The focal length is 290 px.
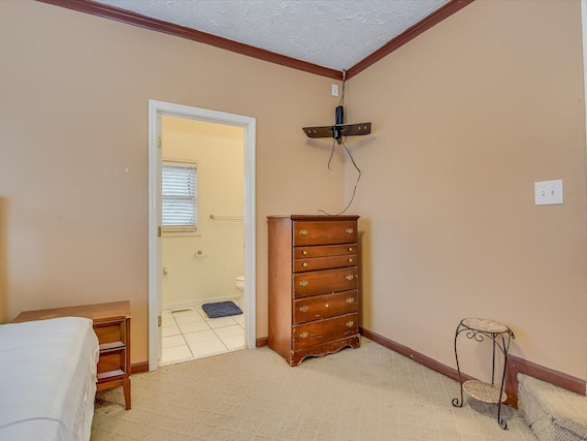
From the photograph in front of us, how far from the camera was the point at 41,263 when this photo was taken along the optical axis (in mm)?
1897

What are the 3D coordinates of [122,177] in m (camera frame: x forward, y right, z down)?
(2.12, -1.24, -0.31)

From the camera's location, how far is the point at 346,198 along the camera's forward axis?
9.99ft

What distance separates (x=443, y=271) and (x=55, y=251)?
2657 millimetres

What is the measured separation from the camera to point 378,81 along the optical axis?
2659mm

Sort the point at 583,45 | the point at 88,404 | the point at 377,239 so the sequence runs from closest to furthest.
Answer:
the point at 88,404, the point at 583,45, the point at 377,239

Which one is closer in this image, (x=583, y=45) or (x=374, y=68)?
(x=583, y=45)

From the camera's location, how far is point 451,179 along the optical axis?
2075mm

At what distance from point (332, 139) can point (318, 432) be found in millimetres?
2402

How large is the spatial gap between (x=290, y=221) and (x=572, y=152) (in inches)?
65.6

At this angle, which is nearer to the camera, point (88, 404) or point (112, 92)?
point (88, 404)

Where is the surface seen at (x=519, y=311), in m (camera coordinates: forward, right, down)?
(1.70, 1.30, 0.52)

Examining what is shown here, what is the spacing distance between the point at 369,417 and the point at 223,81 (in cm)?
262

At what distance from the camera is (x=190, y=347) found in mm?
2599

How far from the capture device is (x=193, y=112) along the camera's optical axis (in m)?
2.35

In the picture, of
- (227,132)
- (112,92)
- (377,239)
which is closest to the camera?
(112,92)

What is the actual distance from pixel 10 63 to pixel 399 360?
3.37 m

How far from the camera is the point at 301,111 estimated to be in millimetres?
2830

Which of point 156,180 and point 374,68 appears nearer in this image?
point 156,180

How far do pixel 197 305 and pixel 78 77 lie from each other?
2884 millimetres

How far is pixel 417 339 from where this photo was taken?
2303 mm

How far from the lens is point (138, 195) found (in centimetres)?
217

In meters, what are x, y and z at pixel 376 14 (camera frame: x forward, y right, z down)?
(2.14, 0.60, -1.49)
